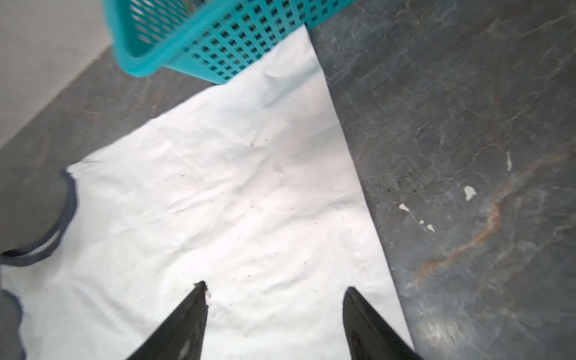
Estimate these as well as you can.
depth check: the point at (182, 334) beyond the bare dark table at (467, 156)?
No.
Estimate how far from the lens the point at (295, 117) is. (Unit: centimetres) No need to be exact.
Around 22 cm.
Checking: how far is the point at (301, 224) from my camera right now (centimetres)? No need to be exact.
Around 21 cm.
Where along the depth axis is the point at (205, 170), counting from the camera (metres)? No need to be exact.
Around 0.25 m.
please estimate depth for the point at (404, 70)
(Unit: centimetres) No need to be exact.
Around 18 cm.
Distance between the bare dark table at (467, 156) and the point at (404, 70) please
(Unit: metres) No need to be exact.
Around 0.09 m.
